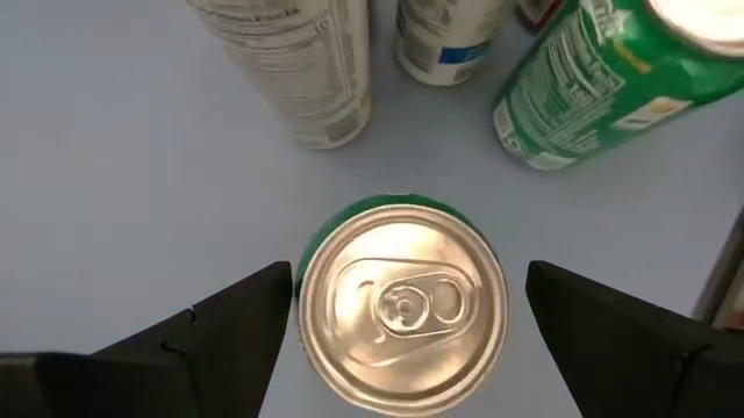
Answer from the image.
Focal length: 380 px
Were the white can at (448,28) swapped with the green can at (631,62), would the white can at (448,28) move toward the left side of the frame?
Answer:
no
Is the green can at (631,62) the wrong answer to 'which is more to the left in this image, the green can at (631,62) or the white can at (448,28)?'
Answer:
yes
